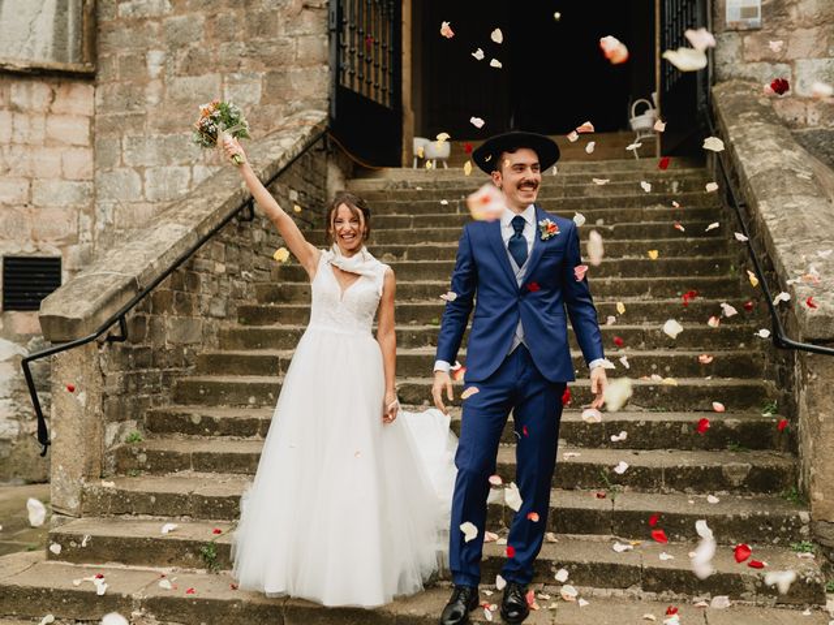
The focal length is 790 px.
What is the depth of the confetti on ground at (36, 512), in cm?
414.1
